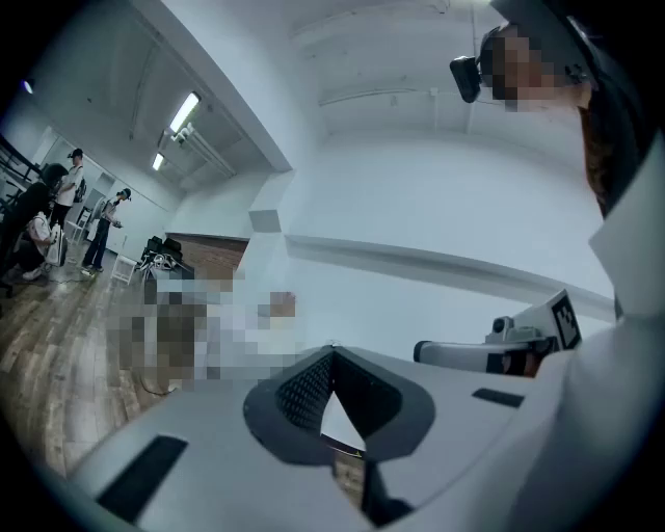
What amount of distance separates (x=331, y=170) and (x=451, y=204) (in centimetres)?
111.3

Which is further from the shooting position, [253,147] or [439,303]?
[253,147]

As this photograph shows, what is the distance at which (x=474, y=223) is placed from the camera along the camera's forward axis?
2.584 feet

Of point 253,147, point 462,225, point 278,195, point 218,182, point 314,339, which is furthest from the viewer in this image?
point 218,182

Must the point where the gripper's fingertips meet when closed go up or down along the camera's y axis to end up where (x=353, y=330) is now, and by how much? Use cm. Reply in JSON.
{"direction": "down", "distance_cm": 38.5}

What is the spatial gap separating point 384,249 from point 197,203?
444.2cm

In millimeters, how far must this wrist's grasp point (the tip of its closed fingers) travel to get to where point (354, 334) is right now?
989

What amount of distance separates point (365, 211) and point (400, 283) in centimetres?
57.5

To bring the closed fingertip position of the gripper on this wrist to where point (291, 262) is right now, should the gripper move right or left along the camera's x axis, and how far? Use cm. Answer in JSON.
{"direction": "left", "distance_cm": 37.5}

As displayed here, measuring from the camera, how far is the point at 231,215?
1.976 m

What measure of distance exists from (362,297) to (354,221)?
0.550 meters

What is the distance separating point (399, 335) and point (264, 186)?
1.804 m

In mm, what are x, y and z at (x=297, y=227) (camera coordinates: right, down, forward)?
(-291, -340, 1304)

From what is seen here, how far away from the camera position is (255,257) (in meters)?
1.350

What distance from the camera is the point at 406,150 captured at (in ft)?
3.937

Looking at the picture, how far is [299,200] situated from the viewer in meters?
1.418

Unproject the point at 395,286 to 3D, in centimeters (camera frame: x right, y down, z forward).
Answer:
(43.2, 13.4, 101.2)

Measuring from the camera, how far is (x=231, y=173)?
101.69 inches

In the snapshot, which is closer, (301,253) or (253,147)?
(301,253)

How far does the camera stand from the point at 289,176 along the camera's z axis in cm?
137.0

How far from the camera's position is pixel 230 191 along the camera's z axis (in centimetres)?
234.9

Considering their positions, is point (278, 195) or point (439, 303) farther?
point (278, 195)

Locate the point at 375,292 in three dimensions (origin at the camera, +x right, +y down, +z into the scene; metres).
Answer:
(0.303, 0.179, 1.049)

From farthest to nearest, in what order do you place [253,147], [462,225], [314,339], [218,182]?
[218,182] > [253,147] > [314,339] > [462,225]

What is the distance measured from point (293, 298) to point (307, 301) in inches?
5.00

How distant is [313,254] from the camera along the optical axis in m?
1.344

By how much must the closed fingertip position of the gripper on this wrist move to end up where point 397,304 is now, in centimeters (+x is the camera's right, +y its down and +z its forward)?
(42.4, 20.0, 85.9)
